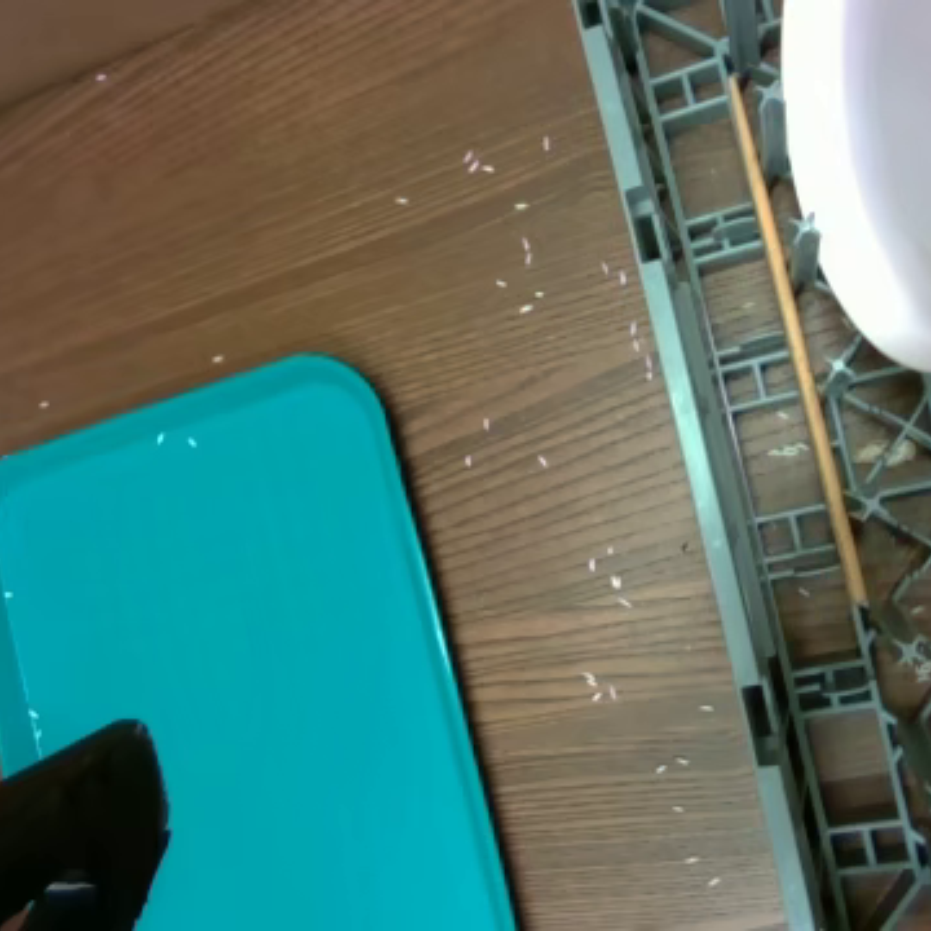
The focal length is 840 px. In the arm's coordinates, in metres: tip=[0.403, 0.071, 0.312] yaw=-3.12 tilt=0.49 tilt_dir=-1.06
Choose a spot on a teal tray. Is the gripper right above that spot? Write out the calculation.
Teal tray: pixel (195, 570)
Going straight down, the gripper lands at: (709, 561)
Offset right in the image: about -0.300 m
Offset up in the image: about -0.026 m
Image right, in the arm's axes = (cos(yaw), sin(yaw)) = (cos(-3.12), sin(-3.12)) = (-1.000, -0.022)
Image up, in the arm's axes = (-sin(yaw), cos(yaw)) = (0.022, -1.000)
Move = offset right * image right + offset up * image up = -0.300 * (-1.000, -0.022) + (-0.026) * (0.022, -1.000) = (0.299, 0.033) m
Target = tip + move = (0.403, 0.071) + (0.299, 0.033) = (0.702, 0.104) m
Distance to move = sqrt(0.299^2 + 0.033^2) = 0.301 m
Lined up (within 0.02 m)? 0.301 >= 0.02, so no
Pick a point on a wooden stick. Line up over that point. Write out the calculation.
Wooden stick: pixel (740, 120)
Going straight down, the gripper lands at: (709, 561)
Offset right in the image: about 0.008 m
Offset up in the image: about 0.191 m
Image right, in the arm's axes = (cos(yaw), sin(yaw)) = (cos(-3.12), sin(-3.12)) = (-1.000, -0.022)
Image up, in the arm's axes = (-sin(yaw), cos(yaw)) = (0.022, -1.000)
Move = offset right * image right + offset up * image up = 0.008 * (-1.000, -0.022) + 0.191 * (0.022, -1.000) = (-0.004, -0.191) m
Target = tip + move = (0.403, 0.071) + (-0.004, -0.191) = (0.399, -0.120) m
Distance to move = sqrt((-0.004)^2 + (-0.191)^2) = 0.191 m
Lined up before moving (within 0.02 m)? 0.191 >= 0.02, so no
